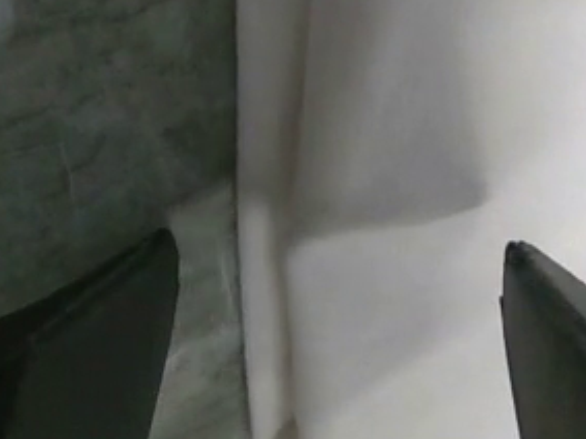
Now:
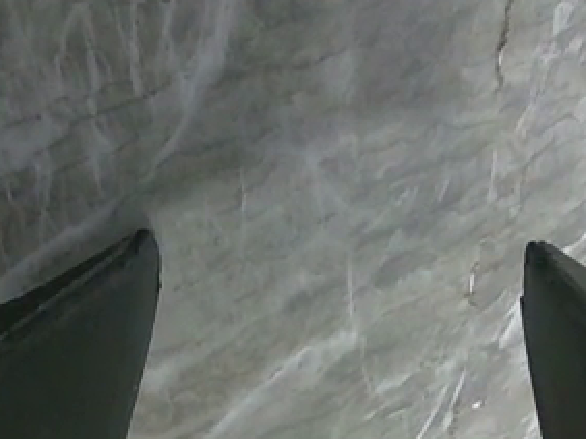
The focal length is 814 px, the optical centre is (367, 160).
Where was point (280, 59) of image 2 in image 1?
[88, 9]
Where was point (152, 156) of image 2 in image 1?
out of view
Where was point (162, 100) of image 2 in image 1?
out of view
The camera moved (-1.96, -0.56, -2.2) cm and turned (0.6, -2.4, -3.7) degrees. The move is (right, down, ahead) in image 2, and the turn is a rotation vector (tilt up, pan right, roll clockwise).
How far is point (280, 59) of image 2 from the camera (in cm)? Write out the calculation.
Match in image 1: (88, 9)
Lens distortion: small
Without the rotation = (88, 9) rotated by (-0.6, 2.4, 3.7) degrees = (136, 3)
Disparity in x = 136 − 280 = -144 px
Pixels from centre = 136 − 367 = -231 px
Depth = (focal length × move right − pixels from centre × move ahead) / disparity = (814 × (-1.96) − (-231) × (-2.2)) / (-144) = (-1595.44 − 508.2) / (-144) = -2103.64 / (-144) = 14.6 cm
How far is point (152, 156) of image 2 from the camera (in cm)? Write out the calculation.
Match in image 1: out of view, so can't triangulate
Depth ≈ 14.2 cm
